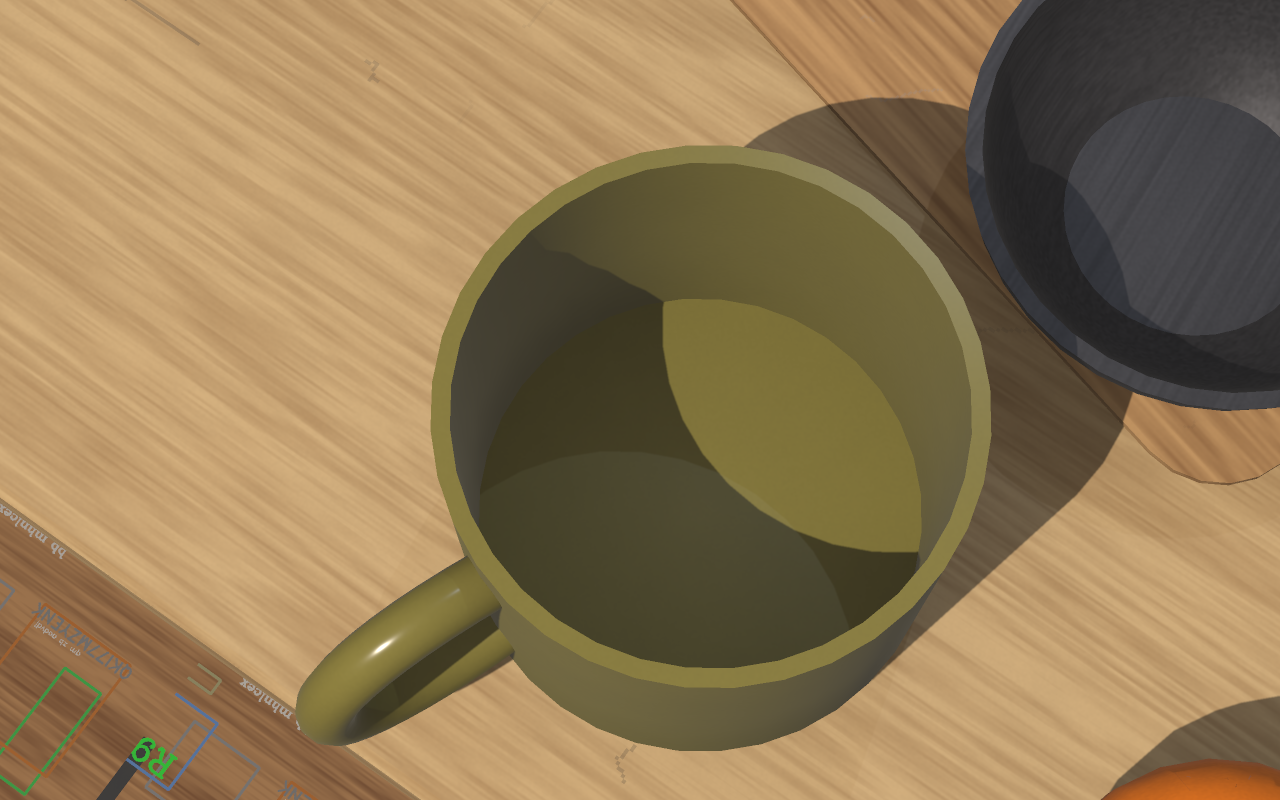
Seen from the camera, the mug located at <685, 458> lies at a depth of 47.2 centimeters.
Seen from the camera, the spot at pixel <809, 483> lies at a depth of 47.1 centimeters.
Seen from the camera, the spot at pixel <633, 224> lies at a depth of 43.2 centimeters.
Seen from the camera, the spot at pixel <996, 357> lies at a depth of 48.1 centimeters.
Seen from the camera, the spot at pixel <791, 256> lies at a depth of 44.5 centimeters.
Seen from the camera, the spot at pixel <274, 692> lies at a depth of 46.7 centimeters.
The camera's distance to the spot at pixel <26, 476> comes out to 47.5 centimeters.
